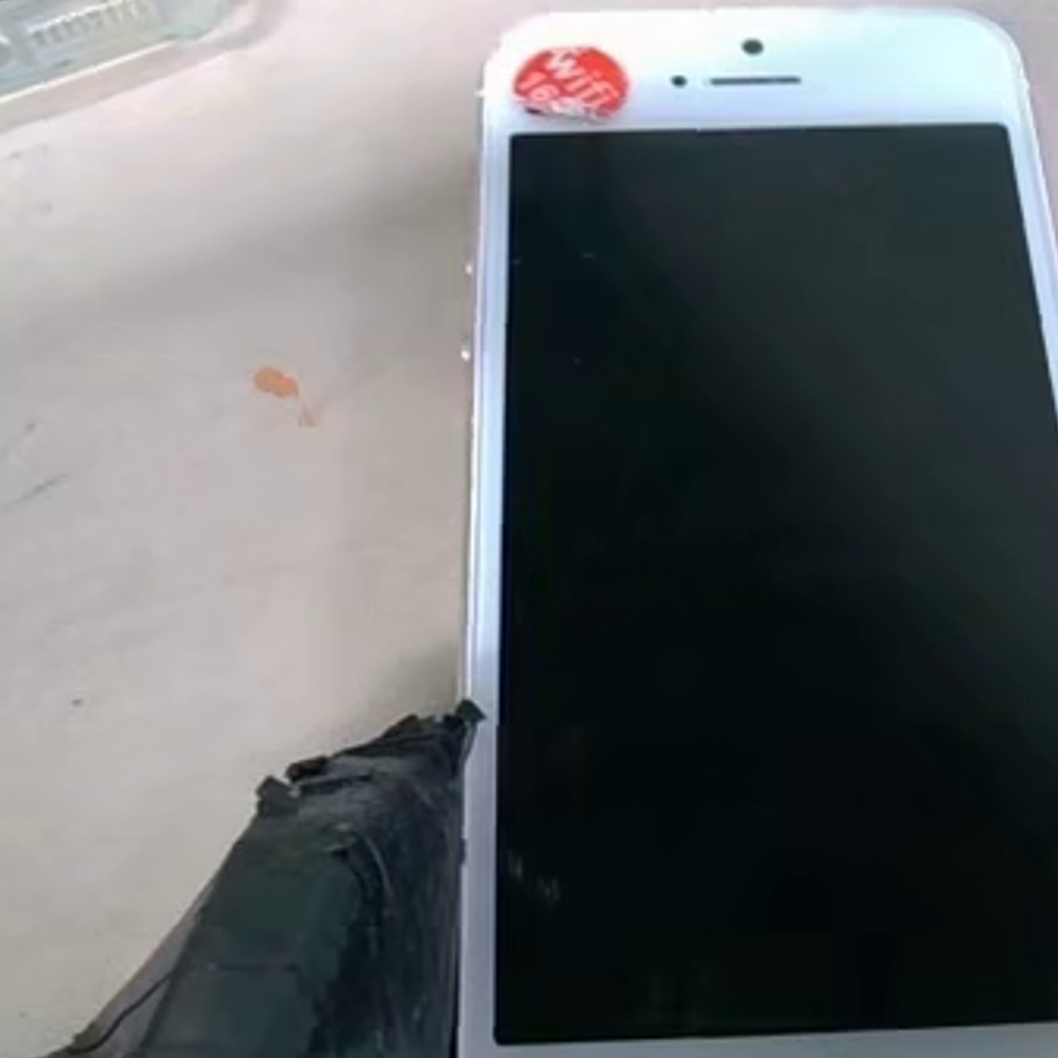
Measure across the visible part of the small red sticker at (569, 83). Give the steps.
Actual size ≈ 1.2 cm
Endpoints: (513, 83), (629, 83)
Apparent size = 629 - 513 = 116 px
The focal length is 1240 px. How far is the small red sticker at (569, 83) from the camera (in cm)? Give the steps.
Distance from the camera = focal length × actual size / apparent size = 1240 × 1.2 / 116 = 12.8 cm
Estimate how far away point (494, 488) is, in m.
0.111
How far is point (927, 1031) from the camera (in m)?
0.093
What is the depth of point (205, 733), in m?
0.114
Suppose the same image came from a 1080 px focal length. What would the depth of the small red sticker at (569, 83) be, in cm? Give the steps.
Distance from the camera = focal length × actual size / apparent size = 1080 × 1.2 / 116 = 11.2 cm
